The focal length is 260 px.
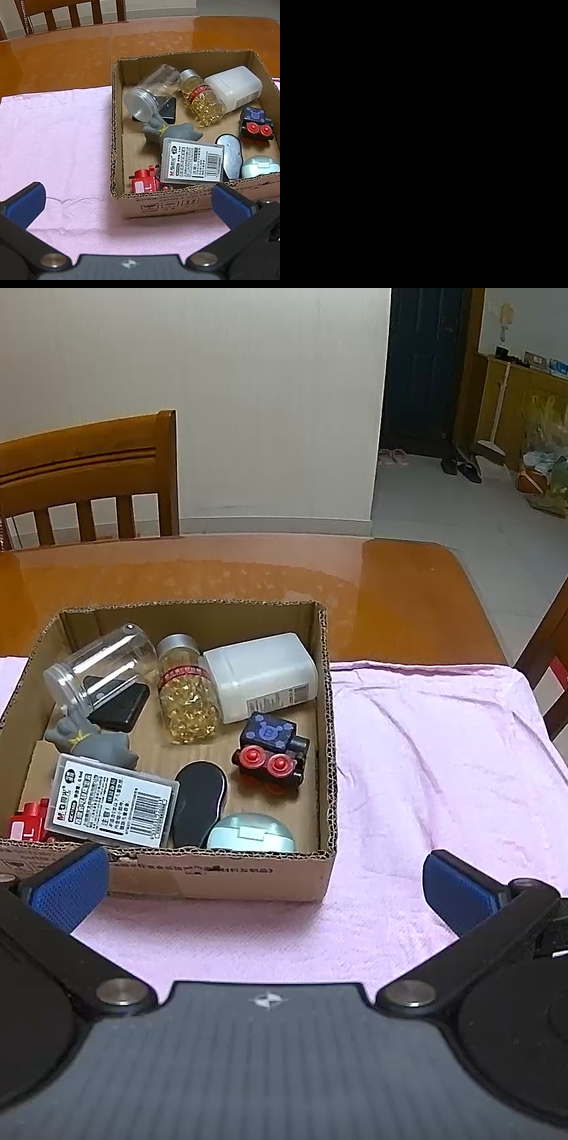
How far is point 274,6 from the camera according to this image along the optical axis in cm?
220.8

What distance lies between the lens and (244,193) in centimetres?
29.0

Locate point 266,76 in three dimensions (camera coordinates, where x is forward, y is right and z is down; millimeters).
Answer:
(372, 207, -100)

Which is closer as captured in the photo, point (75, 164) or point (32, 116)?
point (75, 164)

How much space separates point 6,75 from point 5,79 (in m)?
0.017

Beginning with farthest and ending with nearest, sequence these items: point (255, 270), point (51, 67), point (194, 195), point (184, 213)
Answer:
1. point (51, 67)
2. point (184, 213)
3. point (194, 195)
4. point (255, 270)

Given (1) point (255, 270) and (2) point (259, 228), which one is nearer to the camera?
(1) point (255, 270)

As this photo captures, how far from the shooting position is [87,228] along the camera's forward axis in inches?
12.61

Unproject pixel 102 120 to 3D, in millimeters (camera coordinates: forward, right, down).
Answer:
(425, -63, -32)

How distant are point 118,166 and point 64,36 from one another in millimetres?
441

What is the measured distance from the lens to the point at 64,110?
17.38 inches

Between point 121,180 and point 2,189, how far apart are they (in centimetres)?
19.4

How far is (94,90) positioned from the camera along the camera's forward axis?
1.528 feet

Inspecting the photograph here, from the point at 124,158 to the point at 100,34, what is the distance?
371 millimetres

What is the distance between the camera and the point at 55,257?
6.3cm

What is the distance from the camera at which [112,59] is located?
52.3 cm

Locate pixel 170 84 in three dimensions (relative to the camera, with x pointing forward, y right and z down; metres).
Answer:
(0.392, 0.049, -0.085)

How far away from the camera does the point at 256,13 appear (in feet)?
6.838

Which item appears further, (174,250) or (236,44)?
(236,44)

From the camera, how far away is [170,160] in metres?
0.304

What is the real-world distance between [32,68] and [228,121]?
16.79 inches

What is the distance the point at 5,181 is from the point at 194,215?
28.8 centimetres

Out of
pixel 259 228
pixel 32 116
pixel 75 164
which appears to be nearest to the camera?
pixel 259 228
